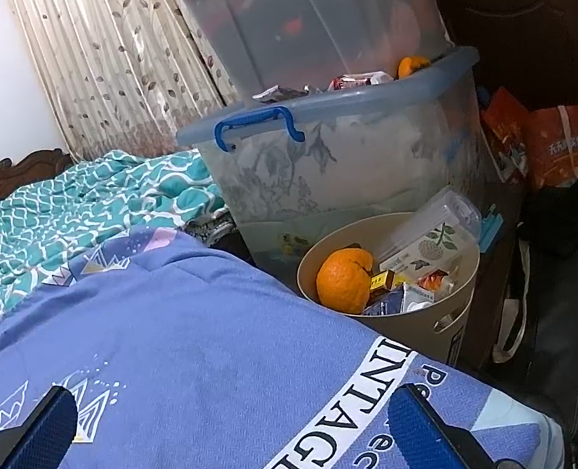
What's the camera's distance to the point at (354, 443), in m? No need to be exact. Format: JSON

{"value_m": 0.21}

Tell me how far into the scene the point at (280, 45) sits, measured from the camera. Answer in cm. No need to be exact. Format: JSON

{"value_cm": 55}

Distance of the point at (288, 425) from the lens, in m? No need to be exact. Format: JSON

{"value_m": 0.24}

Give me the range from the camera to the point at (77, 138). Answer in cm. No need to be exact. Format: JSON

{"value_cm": 224}

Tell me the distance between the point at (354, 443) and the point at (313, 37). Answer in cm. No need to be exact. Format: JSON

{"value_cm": 52}

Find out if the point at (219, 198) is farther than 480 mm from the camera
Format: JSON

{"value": true}

